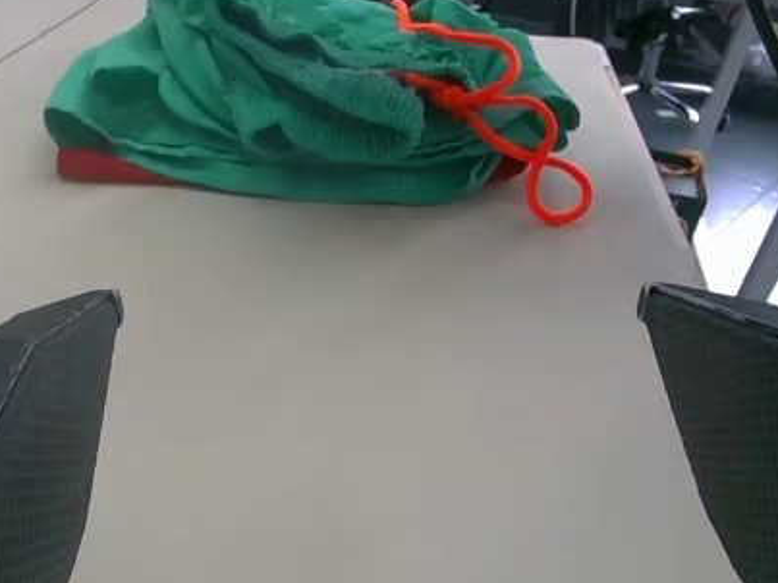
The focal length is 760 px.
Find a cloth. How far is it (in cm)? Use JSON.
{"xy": [251, 85], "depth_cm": 35.3}
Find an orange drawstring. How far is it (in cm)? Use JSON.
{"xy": [462, 101], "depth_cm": 35.0}
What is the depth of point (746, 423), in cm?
7.8
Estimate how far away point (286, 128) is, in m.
0.328
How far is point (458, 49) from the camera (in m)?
0.377
